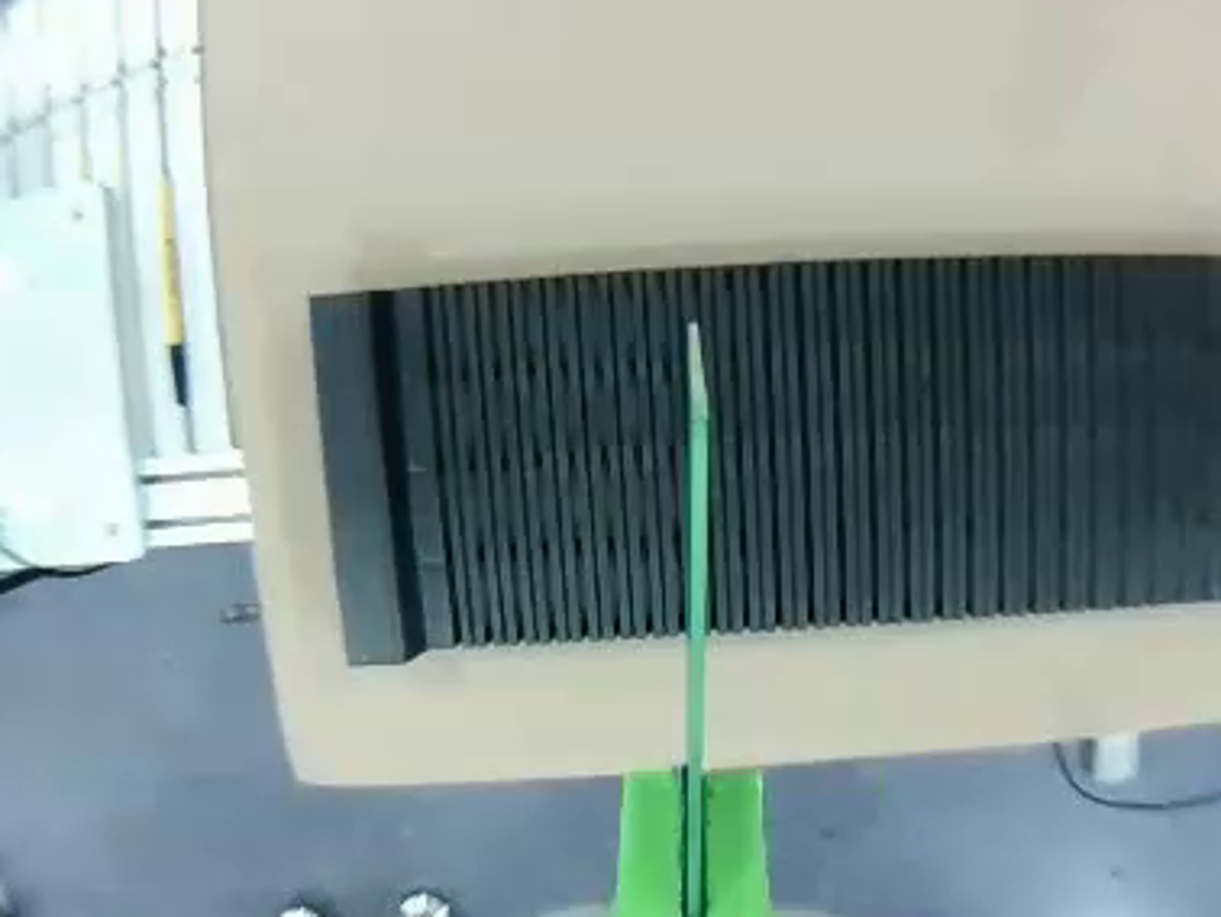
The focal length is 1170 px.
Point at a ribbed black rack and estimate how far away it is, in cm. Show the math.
Pixel: (996, 447)
Endpoints: (808, 261), (832, 628)
Size in the image = √((832 − 808)² + (628 − 261)²) = 368 px
Real size ≈ 17.7 cm
Distance from the camera = focal length × real size / size in the image = 1170 × 17.7 / 368 = 56.3 cm
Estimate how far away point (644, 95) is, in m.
0.528
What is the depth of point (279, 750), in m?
1.568
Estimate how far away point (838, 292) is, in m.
0.530
